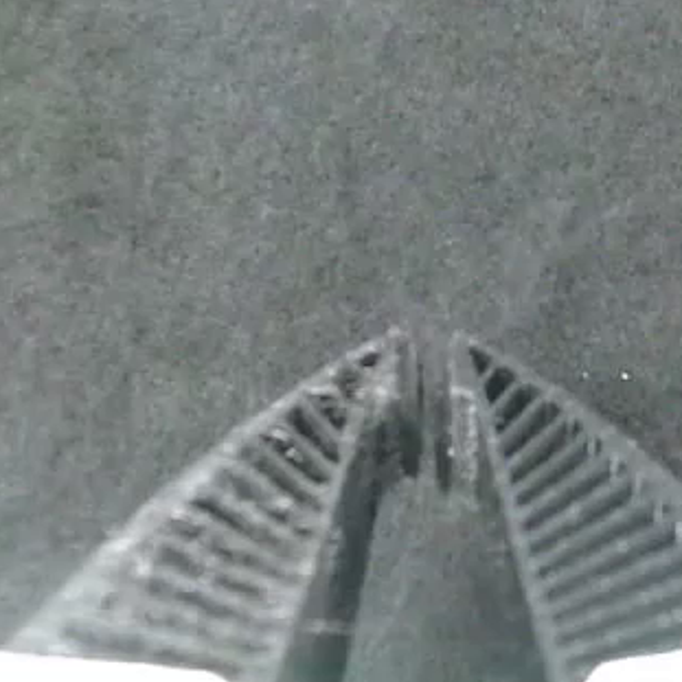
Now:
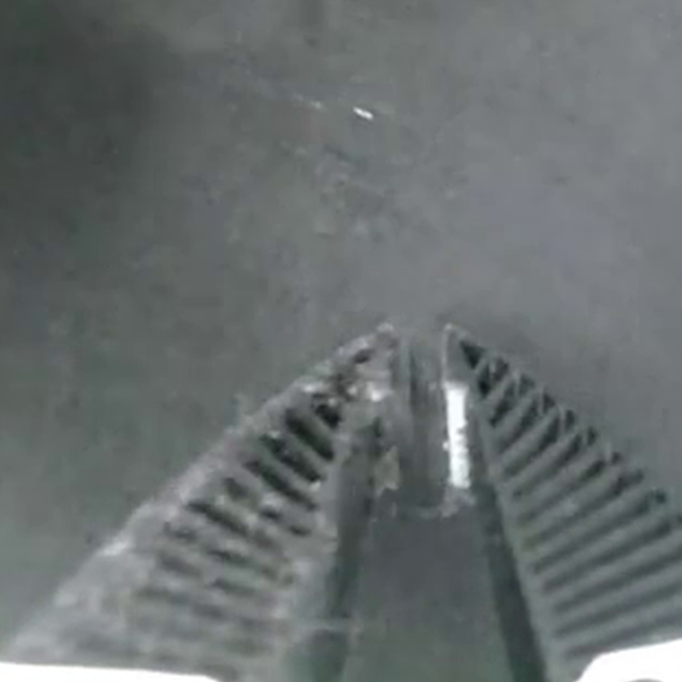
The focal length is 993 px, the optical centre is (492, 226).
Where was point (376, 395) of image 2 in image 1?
moved
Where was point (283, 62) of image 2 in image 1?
[529, 337]
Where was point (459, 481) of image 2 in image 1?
moved
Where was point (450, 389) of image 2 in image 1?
moved
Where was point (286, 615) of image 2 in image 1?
moved
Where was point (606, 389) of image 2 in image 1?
out of view
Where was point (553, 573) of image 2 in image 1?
moved
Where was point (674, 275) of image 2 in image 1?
out of view
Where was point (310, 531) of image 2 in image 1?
moved
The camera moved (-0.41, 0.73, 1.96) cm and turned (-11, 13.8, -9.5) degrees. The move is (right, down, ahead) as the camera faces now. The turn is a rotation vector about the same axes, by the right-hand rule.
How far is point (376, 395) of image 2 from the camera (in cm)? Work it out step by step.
In image 1: it moved, so can't triangulate
Depth ~ 11.5 cm
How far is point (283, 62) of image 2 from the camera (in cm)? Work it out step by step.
In image 1: (529, 337)
Lens distortion: small
Corrected for the turn = (529, 337) rotated by (11, -13.8, 9.5) degrees = (284, 130)
Shift in y = 130 - 62 = 68 px
Pixels from centre = 130 - 226 = -96 px
Depth = (focal length * move down - pixels from centre * move ahead) / shift = (993 * 0.73 - (-96) * 1.96) / 68 = (724.89 - (-188.16)) / 68 = 913.05 / 68 = 13.4 cm
